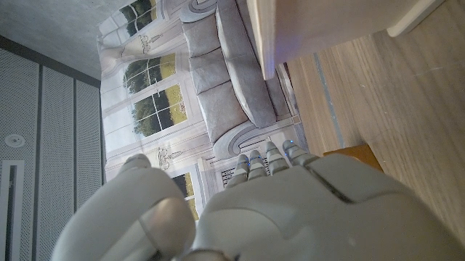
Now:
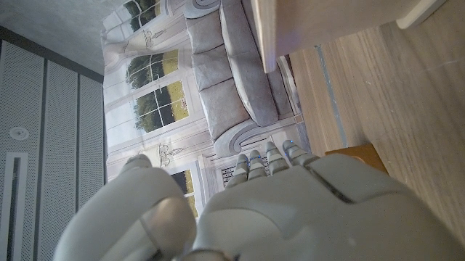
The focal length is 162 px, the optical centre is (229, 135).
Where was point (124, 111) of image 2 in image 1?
[122, 116]
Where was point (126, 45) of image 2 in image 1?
[123, 50]
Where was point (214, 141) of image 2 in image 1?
[213, 143]
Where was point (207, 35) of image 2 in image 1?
[204, 39]
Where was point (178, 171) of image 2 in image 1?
[177, 174]
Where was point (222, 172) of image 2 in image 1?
[222, 174]
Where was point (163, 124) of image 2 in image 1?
[161, 128]
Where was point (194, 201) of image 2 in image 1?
[194, 204]
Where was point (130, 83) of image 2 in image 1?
[128, 88]
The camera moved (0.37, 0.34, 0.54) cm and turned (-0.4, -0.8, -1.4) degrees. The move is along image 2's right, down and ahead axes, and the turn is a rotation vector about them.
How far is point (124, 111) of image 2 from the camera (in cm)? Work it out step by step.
In image 1: (122, 116)
Lens distortion: small
Corrected for the turn = (122, 116) rotated by (0.4, 0.8, 1.4) degrees = (126, 112)
Shift in x = 126 − 124 = 2 px, too small to triangulate
Depth ≈ 73.5 cm
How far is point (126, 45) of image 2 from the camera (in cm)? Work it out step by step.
In image 1: (123, 50)
Lens distortion: small, but non-square pixels can throw off triangulation
Depth ≈ 83.0 cm
